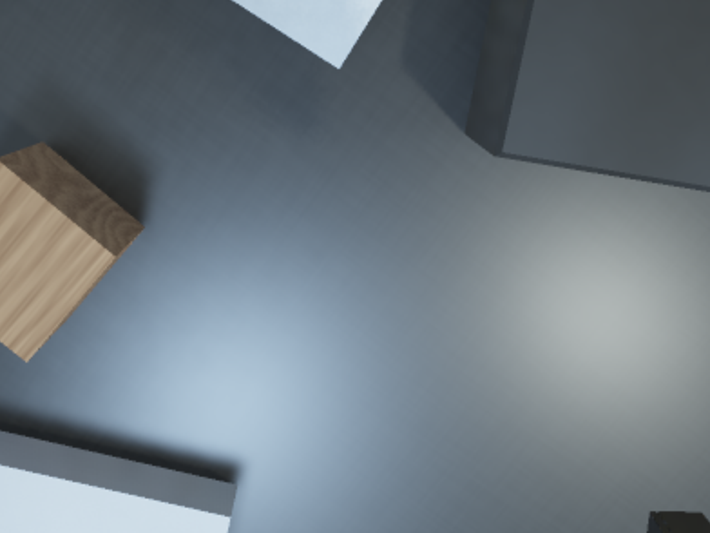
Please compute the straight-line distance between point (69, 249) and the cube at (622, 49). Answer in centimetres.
12.2 cm
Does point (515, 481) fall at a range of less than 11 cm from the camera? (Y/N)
N
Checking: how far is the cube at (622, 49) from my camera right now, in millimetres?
180 mm
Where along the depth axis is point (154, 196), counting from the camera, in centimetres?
23.2 cm
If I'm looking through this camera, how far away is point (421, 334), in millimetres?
242 mm
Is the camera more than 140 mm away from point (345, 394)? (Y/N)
Y
